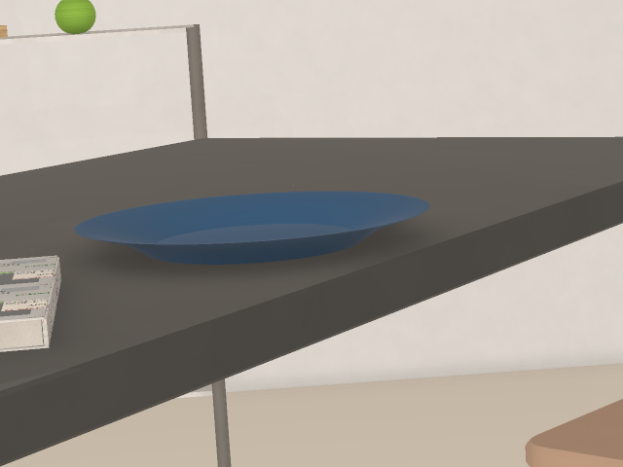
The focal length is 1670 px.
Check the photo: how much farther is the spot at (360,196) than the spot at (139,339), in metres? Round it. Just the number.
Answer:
0.32
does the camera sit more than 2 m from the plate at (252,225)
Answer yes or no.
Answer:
No.
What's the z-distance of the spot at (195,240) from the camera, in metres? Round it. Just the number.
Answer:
1.00
